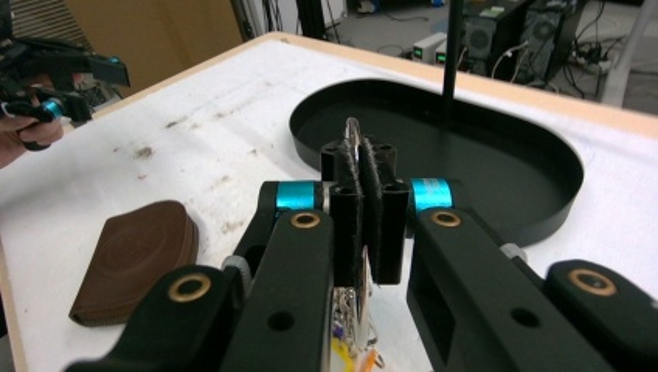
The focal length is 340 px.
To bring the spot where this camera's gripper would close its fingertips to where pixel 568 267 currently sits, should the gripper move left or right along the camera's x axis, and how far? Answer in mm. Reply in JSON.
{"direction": "right", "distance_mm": 36}

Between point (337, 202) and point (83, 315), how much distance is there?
0.260 meters

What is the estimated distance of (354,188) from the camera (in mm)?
87

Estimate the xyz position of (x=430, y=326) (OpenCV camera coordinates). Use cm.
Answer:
(2.3, 3.1, 7.4)

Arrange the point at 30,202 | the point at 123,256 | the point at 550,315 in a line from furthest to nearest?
1. the point at 30,202
2. the point at 123,256
3. the point at 550,315

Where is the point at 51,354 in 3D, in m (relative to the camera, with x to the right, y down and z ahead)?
(-0.206, 0.126, 0.250)

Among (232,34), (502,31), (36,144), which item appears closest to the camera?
(36,144)

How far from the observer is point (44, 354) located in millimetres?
251

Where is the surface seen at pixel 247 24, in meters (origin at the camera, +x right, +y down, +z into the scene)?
(-0.473, -0.943, 1.957)

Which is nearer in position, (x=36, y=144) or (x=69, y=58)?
(x=69, y=58)

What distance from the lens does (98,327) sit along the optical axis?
0.260 m

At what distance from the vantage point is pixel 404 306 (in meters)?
0.236

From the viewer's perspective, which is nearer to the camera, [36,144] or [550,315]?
[550,315]

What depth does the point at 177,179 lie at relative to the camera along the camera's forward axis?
1.267ft

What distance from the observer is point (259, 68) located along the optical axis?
0.587 meters

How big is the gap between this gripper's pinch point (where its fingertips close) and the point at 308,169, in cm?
25.2

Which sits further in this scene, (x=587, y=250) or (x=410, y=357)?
(x=587, y=250)

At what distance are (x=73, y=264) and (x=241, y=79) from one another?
365 mm

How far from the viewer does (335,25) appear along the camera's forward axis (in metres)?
2.510

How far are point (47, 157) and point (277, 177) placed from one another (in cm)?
36.1

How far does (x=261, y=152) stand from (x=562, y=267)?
362 millimetres

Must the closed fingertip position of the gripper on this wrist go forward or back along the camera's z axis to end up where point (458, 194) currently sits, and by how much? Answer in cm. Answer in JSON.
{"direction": "back", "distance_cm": 2.1}

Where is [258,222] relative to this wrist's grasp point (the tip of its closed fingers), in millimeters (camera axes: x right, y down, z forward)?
(-27, 3, -27)

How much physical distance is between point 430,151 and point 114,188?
1.186 feet

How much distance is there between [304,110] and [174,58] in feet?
5.473

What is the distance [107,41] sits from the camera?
1.582m

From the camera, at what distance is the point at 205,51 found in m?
1.853
